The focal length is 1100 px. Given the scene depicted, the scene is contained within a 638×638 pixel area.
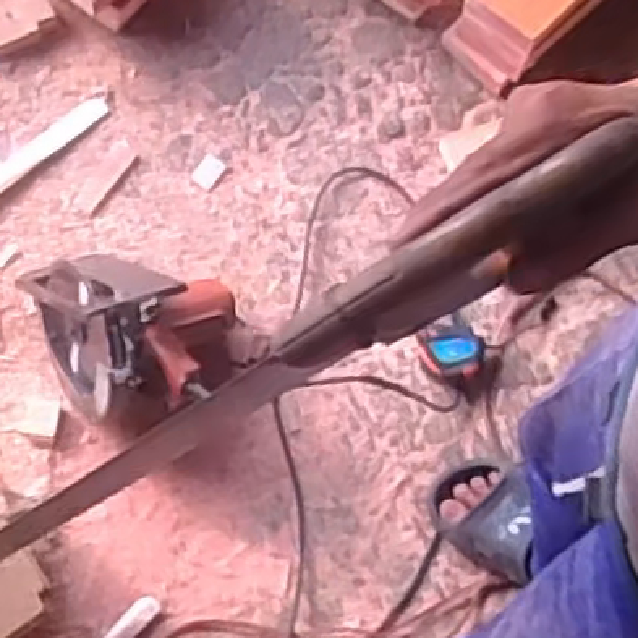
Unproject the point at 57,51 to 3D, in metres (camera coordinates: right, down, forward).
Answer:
(-0.362, -0.371, 1.491)

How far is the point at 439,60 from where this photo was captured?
5.105 feet

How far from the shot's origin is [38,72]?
1.48 metres

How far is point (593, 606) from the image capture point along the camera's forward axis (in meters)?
0.64

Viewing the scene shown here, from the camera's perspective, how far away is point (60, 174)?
1445 mm

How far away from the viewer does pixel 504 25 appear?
1440 mm

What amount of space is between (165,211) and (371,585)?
545 millimetres

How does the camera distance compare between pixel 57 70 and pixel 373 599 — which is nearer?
pixel 373 599

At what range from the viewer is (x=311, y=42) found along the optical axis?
5.058ft

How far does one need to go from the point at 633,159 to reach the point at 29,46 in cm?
120.8

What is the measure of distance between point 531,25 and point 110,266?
628 millimetres

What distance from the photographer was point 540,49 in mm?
1441

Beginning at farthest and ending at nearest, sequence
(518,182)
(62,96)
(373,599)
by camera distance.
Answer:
1. (62,96)
2. (373,599)
3. (518,182)

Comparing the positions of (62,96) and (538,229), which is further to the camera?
(62,96)

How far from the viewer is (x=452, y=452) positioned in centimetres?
139.6

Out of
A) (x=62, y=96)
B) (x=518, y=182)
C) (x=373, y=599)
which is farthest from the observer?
(x=62, y=96)

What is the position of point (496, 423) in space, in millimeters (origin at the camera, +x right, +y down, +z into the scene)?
(224, 132, 1410)

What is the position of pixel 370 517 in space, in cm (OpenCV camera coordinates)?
(6.2, 24.3, 136.3)

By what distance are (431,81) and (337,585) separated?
2.295 feet

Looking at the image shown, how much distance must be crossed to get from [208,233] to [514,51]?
1.540 ft

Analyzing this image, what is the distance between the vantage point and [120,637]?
1.27 metres

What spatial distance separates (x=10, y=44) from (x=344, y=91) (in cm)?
46.4

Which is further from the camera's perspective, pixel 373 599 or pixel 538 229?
pixel 373 599
